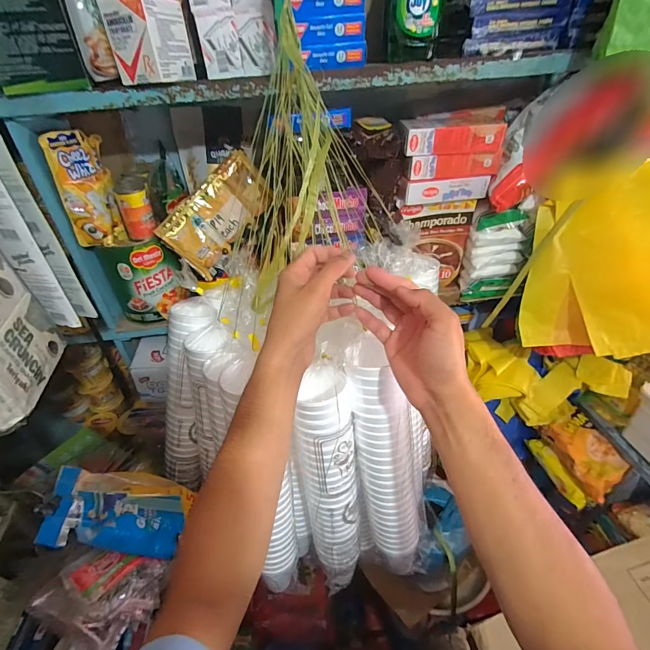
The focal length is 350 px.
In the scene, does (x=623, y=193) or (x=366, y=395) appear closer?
(x=366, y=395)

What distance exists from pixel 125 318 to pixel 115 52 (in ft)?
1.49

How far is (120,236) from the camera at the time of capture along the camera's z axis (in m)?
0.67

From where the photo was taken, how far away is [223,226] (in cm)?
65.0

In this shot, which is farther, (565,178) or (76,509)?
(565,178)

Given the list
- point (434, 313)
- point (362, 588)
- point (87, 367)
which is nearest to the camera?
point (434, 313)

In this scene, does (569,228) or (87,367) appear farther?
(87,367)

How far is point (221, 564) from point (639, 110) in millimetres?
766

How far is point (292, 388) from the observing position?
34.4 cm

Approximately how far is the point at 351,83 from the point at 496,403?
68.6 cm

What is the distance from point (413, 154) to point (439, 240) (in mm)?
184

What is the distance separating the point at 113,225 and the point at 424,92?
2.155 feet

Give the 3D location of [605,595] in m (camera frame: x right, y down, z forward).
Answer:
(0.222, 0.216, 0.276)

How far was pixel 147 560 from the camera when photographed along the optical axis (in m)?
0.45

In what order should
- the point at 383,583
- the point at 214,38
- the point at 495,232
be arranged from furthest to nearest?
the point at 383,583 → the point at 495,232 → the point at 214,38

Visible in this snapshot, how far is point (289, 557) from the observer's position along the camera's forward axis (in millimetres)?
541

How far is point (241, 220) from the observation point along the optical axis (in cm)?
65.6

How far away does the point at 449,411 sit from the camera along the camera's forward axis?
0.33 metres

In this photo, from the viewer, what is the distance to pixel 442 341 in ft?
1.02

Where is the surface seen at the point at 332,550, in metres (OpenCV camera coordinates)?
(0.010, 0.363, 0.538)

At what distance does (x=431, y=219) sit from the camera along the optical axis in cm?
69.3

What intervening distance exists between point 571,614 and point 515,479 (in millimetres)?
101

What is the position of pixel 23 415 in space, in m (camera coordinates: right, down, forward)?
(-0.347, 0.105, 0.376)
